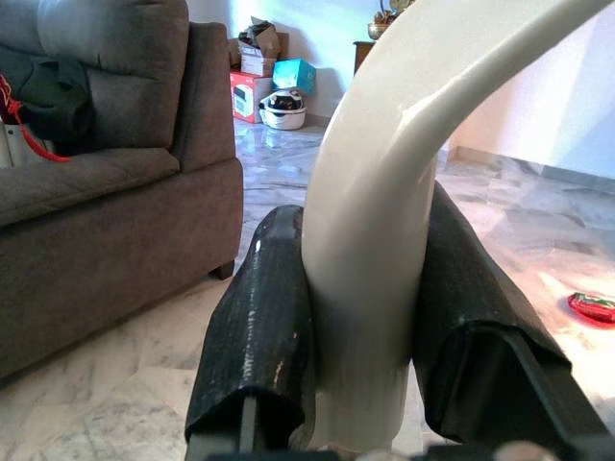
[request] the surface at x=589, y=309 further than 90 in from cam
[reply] no
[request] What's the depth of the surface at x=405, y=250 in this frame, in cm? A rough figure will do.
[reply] 6 cm
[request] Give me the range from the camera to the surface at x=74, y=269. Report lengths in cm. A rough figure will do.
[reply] 89 cm
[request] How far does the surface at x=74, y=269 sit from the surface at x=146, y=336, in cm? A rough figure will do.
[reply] 32 cm
